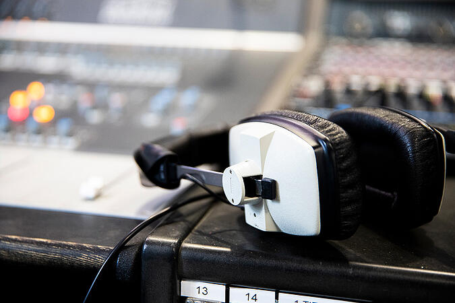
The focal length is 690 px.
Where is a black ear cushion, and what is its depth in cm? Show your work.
Location: (343, 170)
Endpoints: (317, 116), (358, 225)
Size in the image = √((358 - 317)² + (225 - 116)²) = 116 px
Actual size ≈ 8.1 cm
Depth = focal length × actual size / size in the image = 690 × 8.1 / 116 = 48.2 cm
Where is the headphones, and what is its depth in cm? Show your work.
Location: (315, 169)
Endpoints: (137, 161), (444, 174)
Size in the image = √((444 - 137)² + (174 - 161)²) = 307 px
Actual size ≈ 22.6 cm
Depth = focal length × actual size / size in the image = 690 × 22.6 / 307 = 50.8 cm
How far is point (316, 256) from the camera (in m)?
0.491
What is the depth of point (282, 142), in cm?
49.1
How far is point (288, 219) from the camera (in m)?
0.499
